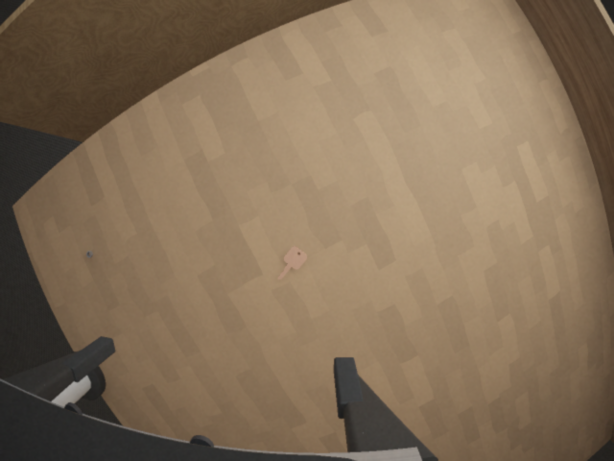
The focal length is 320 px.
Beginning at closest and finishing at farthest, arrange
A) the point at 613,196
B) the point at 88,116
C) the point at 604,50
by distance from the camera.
1. the point at 604,50
2. the point at 613,196
3. the point at 88,116

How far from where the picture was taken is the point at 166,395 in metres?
0.428

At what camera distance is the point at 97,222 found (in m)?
0.404

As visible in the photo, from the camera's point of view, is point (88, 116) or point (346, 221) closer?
point (346, 221)

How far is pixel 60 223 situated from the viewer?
40.3cm

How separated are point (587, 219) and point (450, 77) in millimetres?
355

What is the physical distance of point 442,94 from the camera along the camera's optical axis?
1.294 feet

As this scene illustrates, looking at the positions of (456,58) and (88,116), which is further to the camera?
(88,116)

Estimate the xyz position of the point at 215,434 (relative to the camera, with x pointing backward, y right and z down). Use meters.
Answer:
(-0.434, -0.150, 0.334)

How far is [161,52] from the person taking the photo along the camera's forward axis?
1.896ft

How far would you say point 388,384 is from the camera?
1.406 feet

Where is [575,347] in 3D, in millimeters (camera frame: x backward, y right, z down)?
(-432, 518, 225)

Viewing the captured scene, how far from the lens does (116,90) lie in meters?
0.613

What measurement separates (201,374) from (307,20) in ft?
1.755

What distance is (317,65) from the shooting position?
1.279ft

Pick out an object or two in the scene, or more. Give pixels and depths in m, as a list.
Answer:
- key (293, 260): 0.408 m

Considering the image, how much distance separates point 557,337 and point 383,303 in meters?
0.363

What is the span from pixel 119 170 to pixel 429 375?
55.1 cm
